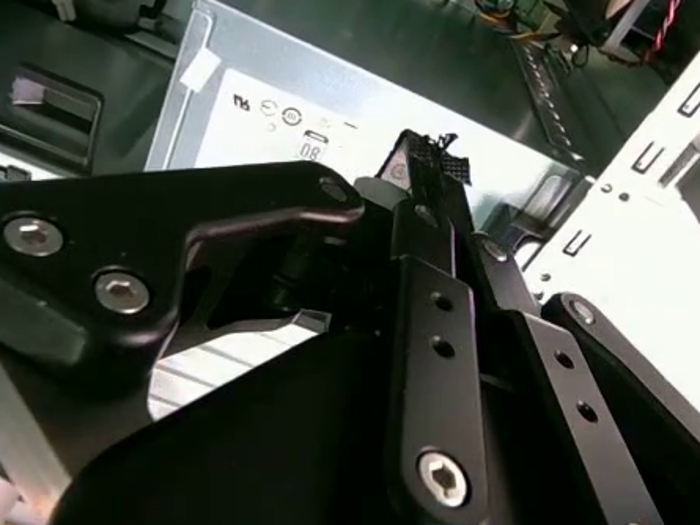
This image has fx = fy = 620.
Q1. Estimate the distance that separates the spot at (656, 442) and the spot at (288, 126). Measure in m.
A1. 0.151 meters.

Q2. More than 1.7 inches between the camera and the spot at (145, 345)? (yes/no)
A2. Yes.

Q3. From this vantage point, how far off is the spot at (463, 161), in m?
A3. 0.161 meters.

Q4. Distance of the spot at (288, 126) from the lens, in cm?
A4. 20.9 centimeters.

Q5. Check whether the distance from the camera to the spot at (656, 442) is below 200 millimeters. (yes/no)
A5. Yes.

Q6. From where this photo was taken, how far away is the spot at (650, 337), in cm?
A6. 45.8 centimeters.

